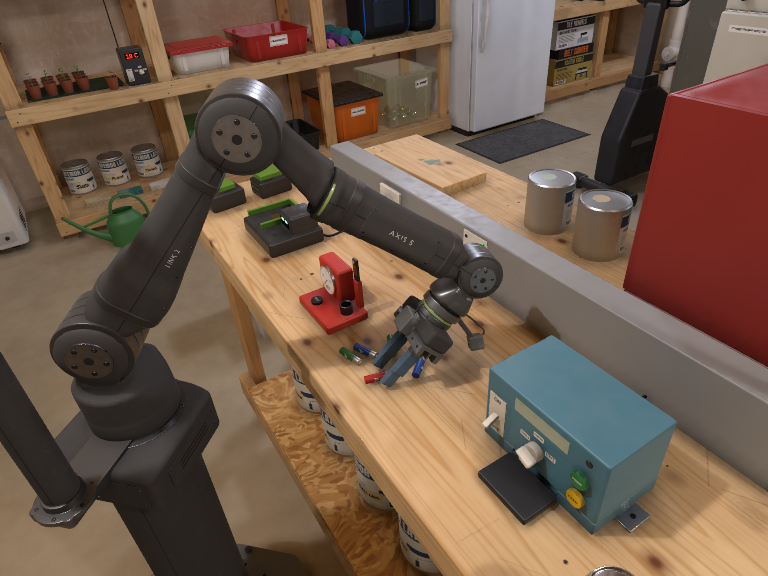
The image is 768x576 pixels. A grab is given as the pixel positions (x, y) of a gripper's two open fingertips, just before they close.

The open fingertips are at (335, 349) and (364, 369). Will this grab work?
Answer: Yes

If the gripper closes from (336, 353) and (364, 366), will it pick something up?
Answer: Yes

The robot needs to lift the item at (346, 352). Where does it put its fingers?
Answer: [[334, 352], [366, 366]]

